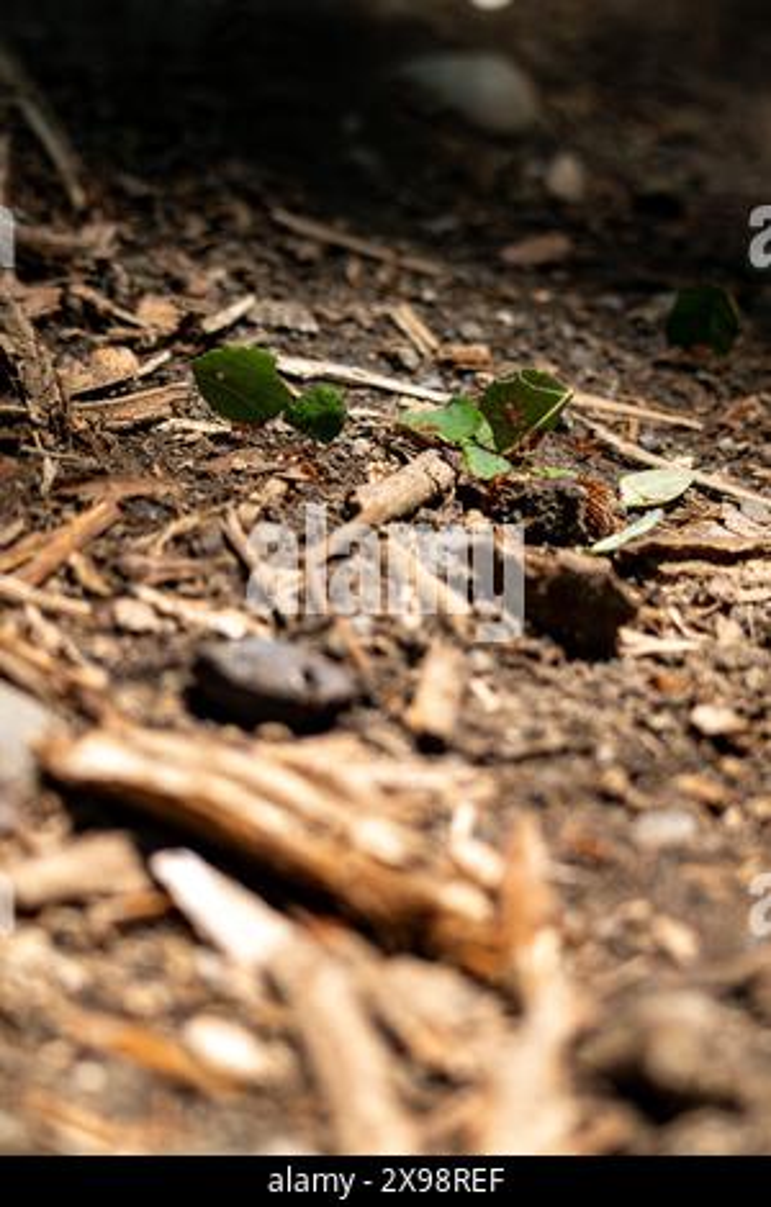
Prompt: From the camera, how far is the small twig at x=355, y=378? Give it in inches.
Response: 12.3

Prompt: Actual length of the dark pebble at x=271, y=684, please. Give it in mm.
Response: 20

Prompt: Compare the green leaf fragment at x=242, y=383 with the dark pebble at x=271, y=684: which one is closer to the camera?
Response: dark pebble

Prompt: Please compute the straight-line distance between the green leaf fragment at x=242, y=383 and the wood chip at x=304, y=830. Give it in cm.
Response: 8.1

